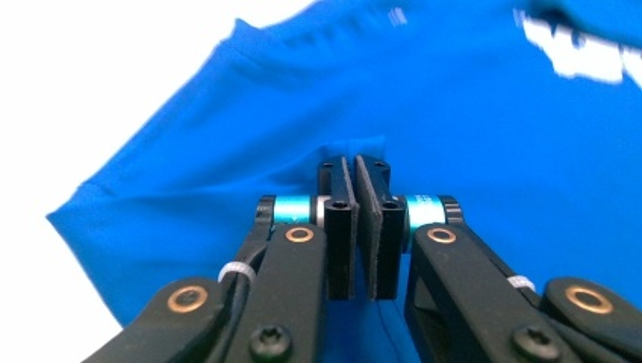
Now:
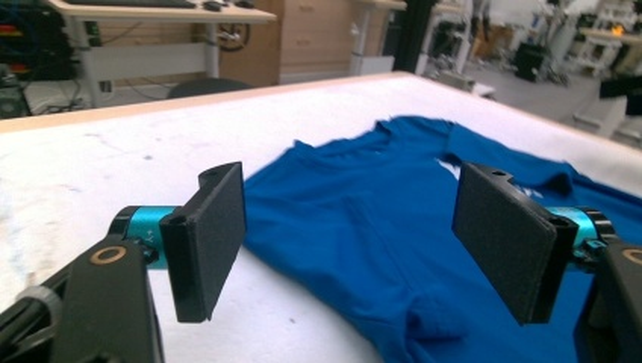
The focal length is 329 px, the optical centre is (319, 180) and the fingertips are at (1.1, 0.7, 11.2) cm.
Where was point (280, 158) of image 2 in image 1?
[205, 67]
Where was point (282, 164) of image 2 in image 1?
[206, 80]
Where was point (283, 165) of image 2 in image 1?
[209, 84]
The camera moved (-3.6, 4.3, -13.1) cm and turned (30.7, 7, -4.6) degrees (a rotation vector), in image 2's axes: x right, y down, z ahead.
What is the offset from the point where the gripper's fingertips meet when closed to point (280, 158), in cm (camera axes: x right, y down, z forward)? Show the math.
Same point in image 1: (205, 67)
Lens distortion: small
Corrected for the turn = (205, 67) rotated by (-30.7, -7, 4.6) degrees = (166, 237)
Disparity in x = 166 - 280 = -114 px
Pixels from centre = 166 - 319 = -153 px
Depth = (focal length * move right - pixels from centre * move ahead) / disparity = (329 * (-3.6) - (-153) * (-13.1)) / (-114) = (-1184.4 - 2004.3) / (-114) = -3188.7 / (-114) = 28.0 cm
Right of the camera = (x - centre x) * depth / focal length = (280 - 319) * 28.0 / 329 = -3.3 cm
Down from the camera = (y - centre y) * depth / focal length = (158 - 180) * 28.0 / 329 = -1.9 cm
Offset = (right, down, depth) - fingertips = (-3.3, -1.9, 28.0) - (1.1, 0.7, 11.2) = (-4.4, -2.6, 16.8) cm
Would the fingertips close on that exact spot? no
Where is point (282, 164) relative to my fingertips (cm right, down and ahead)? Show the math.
Same point in image 1: (206, 80)
Lens distortion: small
Corrected for the turn = (206, 80) rotated by (-30.7, -7, 4.6) degrees = (163, 250)
Disparity in x = 163 - 282 = -119 px
Pixels from centre = 163 - 319 = -156 px
Depth = (focal length * move right - pixels from centre * move ahead) / disparity = (329 * (-3.6) - (-156) * (-13.1)) / (-119) = (-1184.4 - 2043.6) / (-119) = -3228 / (-119) = 27.1 cm
Right of the camera = (x - centre x) * depth / focal length = (282 - 319) * 27.1 / 329 = -3.0 cm
Down from the camera = (y - centre y) * depth / focal length = (164 - 180) * 27.1 / 329 = -1.3 cm
Offset = (right, down, depth) - fingertips = (-3.0, -1.3, 27.1) - (1.1, 0.7, 11.2) = (-4.1, -2.0, 15.9) cm
Would the fingertips close on that exact spot? no
